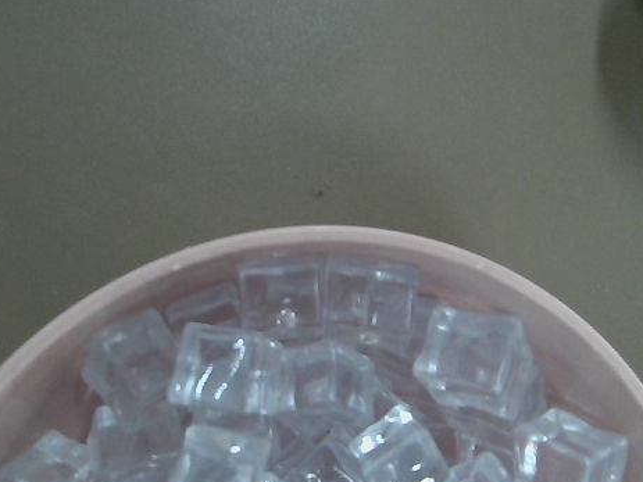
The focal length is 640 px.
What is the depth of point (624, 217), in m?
0.266
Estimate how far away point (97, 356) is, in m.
0.175
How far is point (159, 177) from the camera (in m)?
0.240
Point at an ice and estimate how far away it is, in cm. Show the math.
Position in the image: (571, 461)
Opposite edges: (518, 472), (622, 472)
Span in the image = 622 - 518 = 104 px
Actual span ~ 2.8 cm
Distance from the camera = focal length * actual span / span in the image = 640 * 2.8 / 104 = 17.2 cm
